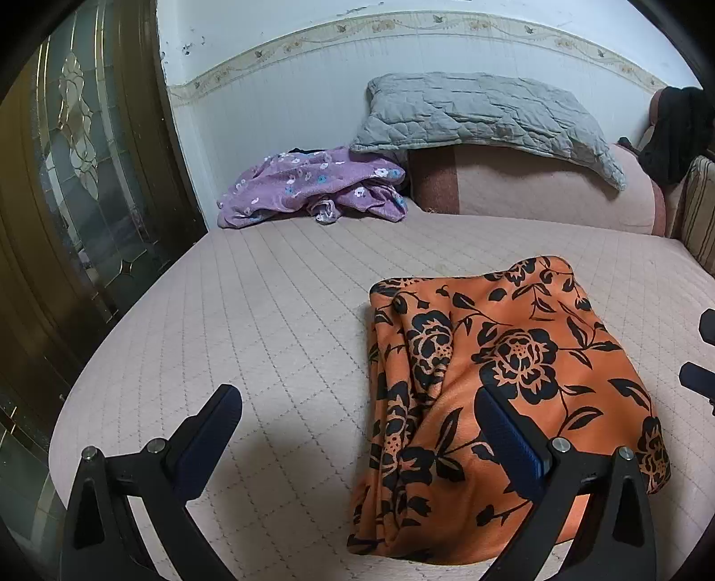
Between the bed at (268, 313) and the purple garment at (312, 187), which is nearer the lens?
the bed
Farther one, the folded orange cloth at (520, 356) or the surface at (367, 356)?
the surface at (367, 356)
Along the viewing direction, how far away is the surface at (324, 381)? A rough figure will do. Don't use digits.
twenty-four centimetres
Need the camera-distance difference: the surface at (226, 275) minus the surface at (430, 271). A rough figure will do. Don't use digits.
seven centimetres
